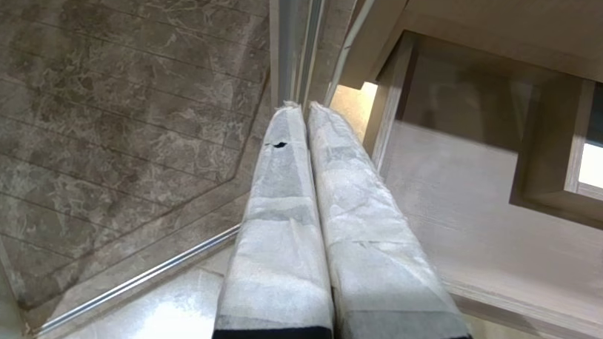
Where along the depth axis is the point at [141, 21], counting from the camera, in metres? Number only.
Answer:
1.060
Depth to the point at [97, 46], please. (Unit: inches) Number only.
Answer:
40.8
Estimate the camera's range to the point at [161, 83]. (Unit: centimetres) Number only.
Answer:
103.7
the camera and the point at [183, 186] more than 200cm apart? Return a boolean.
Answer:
false
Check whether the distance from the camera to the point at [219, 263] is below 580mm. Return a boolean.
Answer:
false
